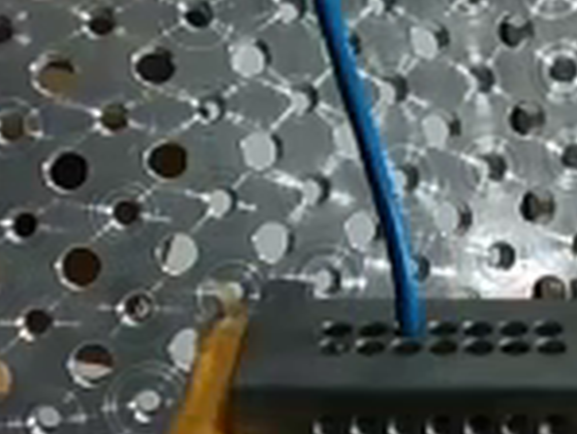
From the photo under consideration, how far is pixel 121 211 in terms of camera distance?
0.814 ft

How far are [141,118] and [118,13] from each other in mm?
22

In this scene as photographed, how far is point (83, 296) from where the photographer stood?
0.246 meters

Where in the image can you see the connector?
(443,385)

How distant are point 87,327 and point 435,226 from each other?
77 mm

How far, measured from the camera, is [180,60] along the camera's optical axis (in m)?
0.249

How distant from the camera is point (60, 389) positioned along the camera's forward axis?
0.245 meters

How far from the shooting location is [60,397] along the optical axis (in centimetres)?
24.5

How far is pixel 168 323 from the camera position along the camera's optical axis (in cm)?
24.8

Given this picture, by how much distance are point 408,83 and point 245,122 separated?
0.120ft

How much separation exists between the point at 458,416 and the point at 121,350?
5.74 inches

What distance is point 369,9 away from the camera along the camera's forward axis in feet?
0.833

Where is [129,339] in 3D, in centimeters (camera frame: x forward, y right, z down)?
(24.7, -3.2, 2.5)

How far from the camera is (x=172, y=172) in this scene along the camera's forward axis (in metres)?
0.250

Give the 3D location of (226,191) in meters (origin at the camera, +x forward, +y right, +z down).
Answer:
(0.251, -0.013, -0.005)
